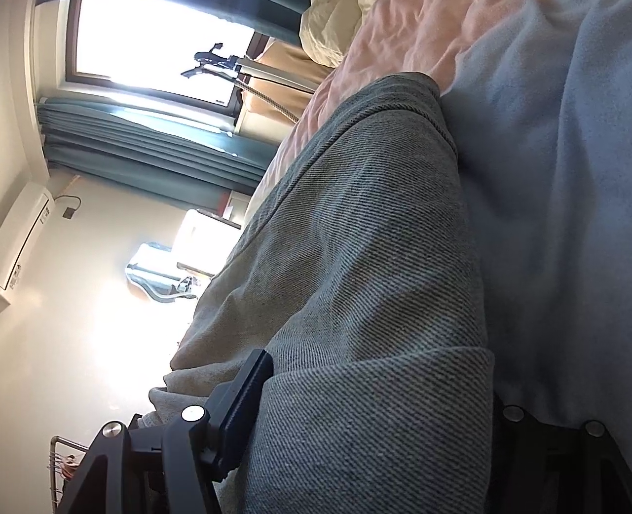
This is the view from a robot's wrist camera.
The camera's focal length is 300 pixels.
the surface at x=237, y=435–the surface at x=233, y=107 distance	1.8 metres.
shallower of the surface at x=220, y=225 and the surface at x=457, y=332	The surface at x=457, y=332.
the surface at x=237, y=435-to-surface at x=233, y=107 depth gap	1.5 metres.
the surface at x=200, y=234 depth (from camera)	1.3 metres.
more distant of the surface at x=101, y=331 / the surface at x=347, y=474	The surface at x=101, y=331.
